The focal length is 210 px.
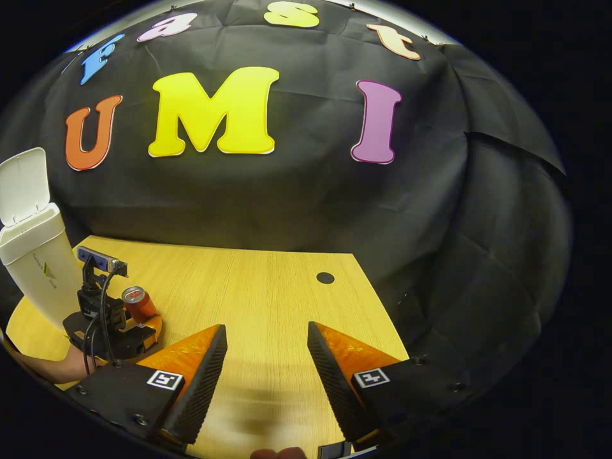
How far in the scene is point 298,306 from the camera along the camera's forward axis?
0.468m

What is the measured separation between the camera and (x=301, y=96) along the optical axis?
42.9 cm

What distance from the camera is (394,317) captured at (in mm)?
821

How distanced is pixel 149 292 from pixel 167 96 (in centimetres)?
62.1

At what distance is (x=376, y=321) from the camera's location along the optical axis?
1.453 ft

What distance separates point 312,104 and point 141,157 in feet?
1.662

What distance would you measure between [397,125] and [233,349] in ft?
2.526

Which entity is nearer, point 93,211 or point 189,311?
point 189,311

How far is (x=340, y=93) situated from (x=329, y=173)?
270mm

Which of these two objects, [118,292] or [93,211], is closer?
[118,292]

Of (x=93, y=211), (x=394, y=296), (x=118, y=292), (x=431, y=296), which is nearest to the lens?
(x=118, y=292)

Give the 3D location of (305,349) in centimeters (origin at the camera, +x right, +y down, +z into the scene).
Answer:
(1.1, 27.4, 35.3)

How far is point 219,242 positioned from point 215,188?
21.4cm

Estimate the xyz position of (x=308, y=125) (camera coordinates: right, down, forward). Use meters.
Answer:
(0.020, -0.303, 0.470)

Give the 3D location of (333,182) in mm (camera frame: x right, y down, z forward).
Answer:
(80, -151, 563)

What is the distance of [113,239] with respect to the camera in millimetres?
537

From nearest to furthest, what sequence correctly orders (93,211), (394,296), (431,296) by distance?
(93,211), (431,296), (394,296)

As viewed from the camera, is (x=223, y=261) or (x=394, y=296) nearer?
(x=223, y=261)

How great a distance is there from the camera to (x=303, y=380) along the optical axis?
0.913 ft

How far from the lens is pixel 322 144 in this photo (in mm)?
500

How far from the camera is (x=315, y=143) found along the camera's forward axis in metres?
0.496

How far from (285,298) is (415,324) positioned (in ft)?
1.979

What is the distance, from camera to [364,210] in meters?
0.631
